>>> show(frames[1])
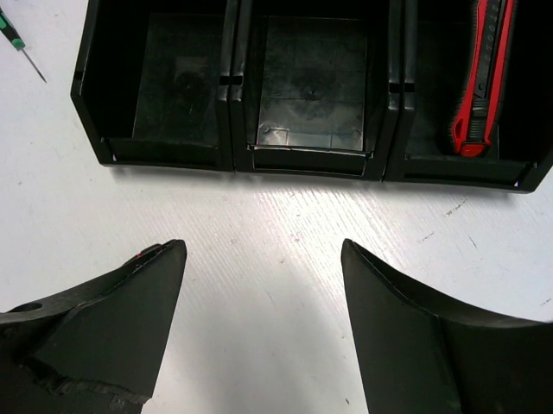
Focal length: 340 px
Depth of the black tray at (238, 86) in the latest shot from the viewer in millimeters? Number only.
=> 243
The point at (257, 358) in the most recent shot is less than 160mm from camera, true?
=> No.
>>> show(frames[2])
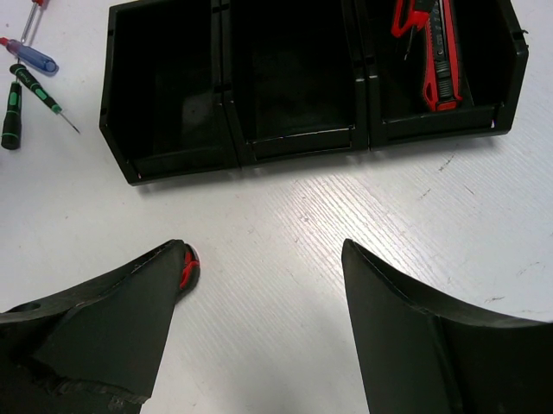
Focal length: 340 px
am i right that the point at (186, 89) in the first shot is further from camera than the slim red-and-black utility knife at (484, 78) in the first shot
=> Yes.
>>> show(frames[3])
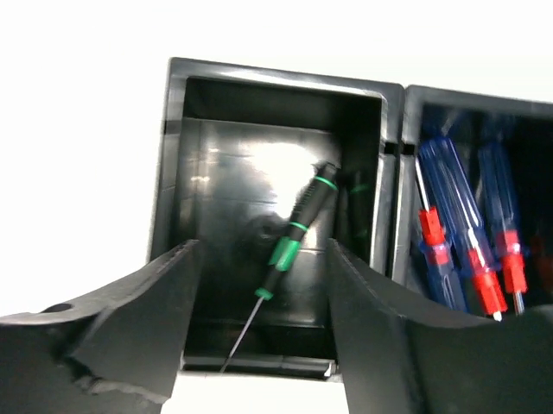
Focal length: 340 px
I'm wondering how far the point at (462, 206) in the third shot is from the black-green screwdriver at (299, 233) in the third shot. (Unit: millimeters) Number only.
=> 110
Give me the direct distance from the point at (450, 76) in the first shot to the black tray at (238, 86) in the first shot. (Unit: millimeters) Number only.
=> 207
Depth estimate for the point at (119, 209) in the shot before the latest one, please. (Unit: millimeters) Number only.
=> 375
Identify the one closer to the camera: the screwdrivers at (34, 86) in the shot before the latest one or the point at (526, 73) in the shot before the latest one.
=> point at (526, 73) in the shot before the latest one
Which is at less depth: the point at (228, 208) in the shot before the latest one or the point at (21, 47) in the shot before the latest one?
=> point at (228, 208) in the shot before the latest one
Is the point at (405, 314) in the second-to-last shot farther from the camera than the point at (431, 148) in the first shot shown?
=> No.
